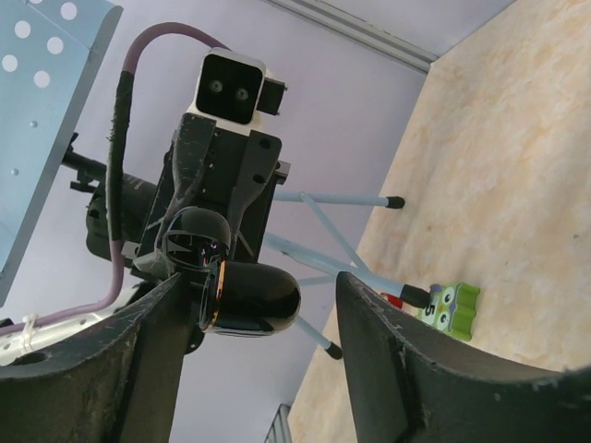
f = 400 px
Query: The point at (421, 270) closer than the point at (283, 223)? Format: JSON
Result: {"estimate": true}
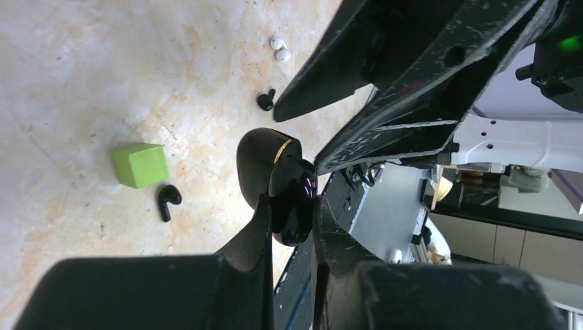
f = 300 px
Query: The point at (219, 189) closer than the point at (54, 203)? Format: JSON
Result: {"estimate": false}
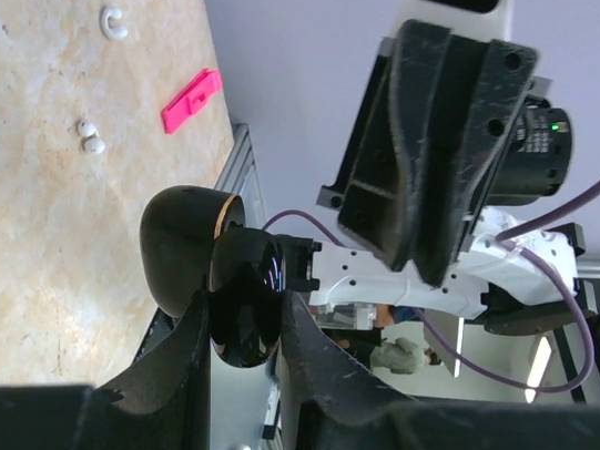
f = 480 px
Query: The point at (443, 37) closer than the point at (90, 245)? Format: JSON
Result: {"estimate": true}
